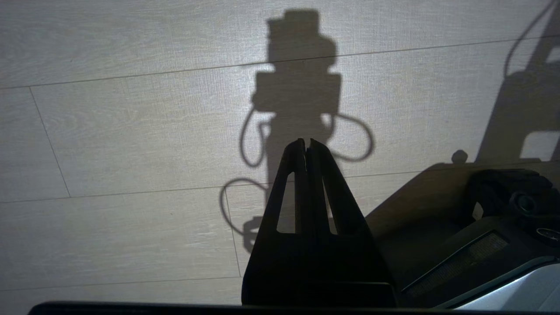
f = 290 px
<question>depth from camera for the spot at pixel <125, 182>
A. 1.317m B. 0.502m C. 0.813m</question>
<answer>B. 0.502m</answer>
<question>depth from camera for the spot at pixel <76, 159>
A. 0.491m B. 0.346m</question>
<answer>A. 0.491m</answer>
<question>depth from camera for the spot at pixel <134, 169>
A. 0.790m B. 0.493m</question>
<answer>B. 0.493m</answer>
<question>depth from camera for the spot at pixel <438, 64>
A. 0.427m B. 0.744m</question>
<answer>A. 0.427m</answer>
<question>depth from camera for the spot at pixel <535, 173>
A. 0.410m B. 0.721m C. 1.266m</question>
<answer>A. 0.410m</answer>
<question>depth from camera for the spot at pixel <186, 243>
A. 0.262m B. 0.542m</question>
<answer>B. 0.542m</answer>
